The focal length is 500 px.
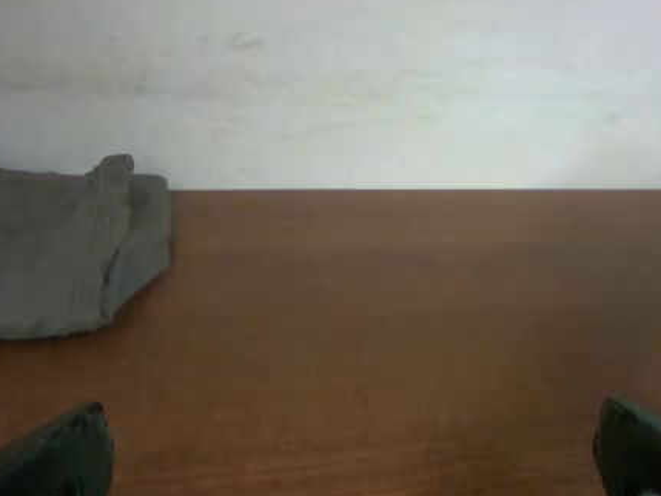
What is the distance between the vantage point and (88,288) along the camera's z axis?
388 millimetres

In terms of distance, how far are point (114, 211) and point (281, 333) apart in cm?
21.2

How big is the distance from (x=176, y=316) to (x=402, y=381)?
0.187 metres

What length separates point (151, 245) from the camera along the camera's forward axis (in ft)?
1.517

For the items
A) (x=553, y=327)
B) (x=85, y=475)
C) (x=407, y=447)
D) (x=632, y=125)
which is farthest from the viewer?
(x=632, y=125)

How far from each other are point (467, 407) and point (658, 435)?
10.57 inches

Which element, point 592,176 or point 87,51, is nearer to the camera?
point 87,51

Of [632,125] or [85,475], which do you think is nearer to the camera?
[85,475]

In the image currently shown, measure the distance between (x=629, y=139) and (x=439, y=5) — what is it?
1.016 ft

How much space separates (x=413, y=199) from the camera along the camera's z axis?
619 mm

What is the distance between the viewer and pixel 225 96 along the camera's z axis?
571mm

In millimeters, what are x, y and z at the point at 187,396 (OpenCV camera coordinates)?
(-94, 98, 333)

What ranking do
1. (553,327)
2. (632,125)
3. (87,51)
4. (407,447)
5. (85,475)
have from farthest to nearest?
1. (632,125)
2. (87,51)
3. (553,327)
4. (407,447)
5. (85,475)

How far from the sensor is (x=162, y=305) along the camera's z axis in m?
0.419

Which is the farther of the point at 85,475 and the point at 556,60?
the point at 556,60

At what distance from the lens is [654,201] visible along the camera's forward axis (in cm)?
63.8

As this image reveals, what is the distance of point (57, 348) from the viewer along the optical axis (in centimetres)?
37.0

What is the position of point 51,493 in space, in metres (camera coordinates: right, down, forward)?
(-0.043, 0.038, 0.080)

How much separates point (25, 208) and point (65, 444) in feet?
1.594

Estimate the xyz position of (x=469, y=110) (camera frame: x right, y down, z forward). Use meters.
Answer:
(0.168, -0.166, 0.595)

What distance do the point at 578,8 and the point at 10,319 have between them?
62.8 cm

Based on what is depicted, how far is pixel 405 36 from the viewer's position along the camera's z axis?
550 millimetres

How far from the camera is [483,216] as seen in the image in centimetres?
58.1
